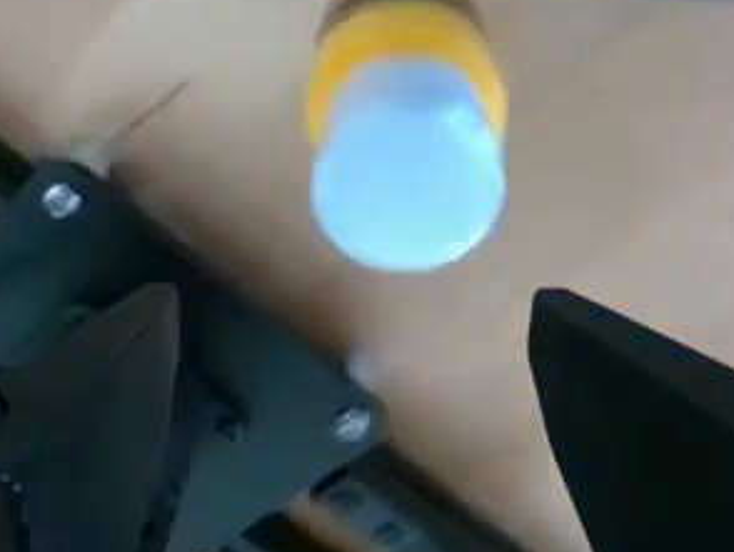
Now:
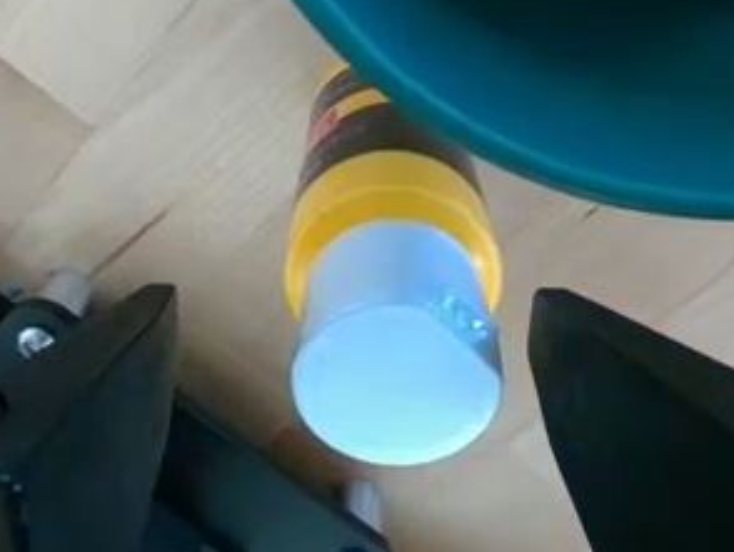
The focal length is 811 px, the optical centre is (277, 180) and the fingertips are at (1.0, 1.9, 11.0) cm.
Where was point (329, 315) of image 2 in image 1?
[344, 130]
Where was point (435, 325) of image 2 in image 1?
[442, 136]
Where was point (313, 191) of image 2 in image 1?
[329, 39]
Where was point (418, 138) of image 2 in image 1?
out of view
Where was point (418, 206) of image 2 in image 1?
[425, 44]
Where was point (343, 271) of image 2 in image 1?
[356, 98]
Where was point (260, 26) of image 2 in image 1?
out of view
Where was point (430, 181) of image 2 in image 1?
[443, 23]
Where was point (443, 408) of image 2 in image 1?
[450, 208]
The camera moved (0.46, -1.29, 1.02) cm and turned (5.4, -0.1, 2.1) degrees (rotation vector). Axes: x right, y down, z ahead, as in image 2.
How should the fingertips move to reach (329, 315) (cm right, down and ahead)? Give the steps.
In image 1: (344, 130)
Lens distortion: small
Corrected for the turn = (344, 130) rotated by (-5.4, 0.1, -2.1) degrees = (345, 204)
Shift in y = 204 - 315 = -111 px
Pixels from centre = 204 - 180 = 24 px
Depth = (focal length * move down - pixels from centre * move ahead) / shift = (811 * (-1.29) - 24 * 1.02) / (-111) = (-1046.19 - 24.48) / (-111) = -1070.67 / (-111) = 9.6 cm
Right of the camera = (x - centre x) * depth / focal length = (329 - 277) * 9.6 / 811 = 0.6 cm
Down from the camera = (y - centre y) * depth / focal length = (315 - 180) * 9.6 / 811 = 1.6 cm
Offset = (right, down, depth) - fingertips = (0.6, 1.6, 9.6) - (1.0, 1.9, 11.0) = (-0.4, -0.3, -1.4) cm
Would the fingertips close on that exact spot? yes
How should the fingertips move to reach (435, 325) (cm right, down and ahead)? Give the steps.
In image 1: (442, 136)
Lens distortion: small
Corrected for the turn = (442, 136) rotated by (-5.4, 0.1, -2.1) degrees = (443, 206)
Shift in y = 206 - 325 = -119 px
Pixels from centre = 206 - 180 = 26 px
Depth = (focal length * move down - pixels from centre * move ahead) / shift = (811 * (-1.29) - 26 * 1.02) / (-119) = (-1046.19 - 26.52) / (-119) = -1072.71 / (-119) = 9.0 cm
Right of the camera = (x - centre x) * depth / focal length = (435 - 277) * 9.0 / 811 = 1.8 cm
Down from the camera = (y - centre y) * depth / focal length = (325 - 180) * 9.0 / 811 = 1.6 cm
Offset = (right, down, depth) - fingertips = (1.8, 1.6, 9.0) - (1.0, 1.9, 11.0) = (0.8, -0.3, -2.0) cm
Would the fingertips close on that exact spot? yes
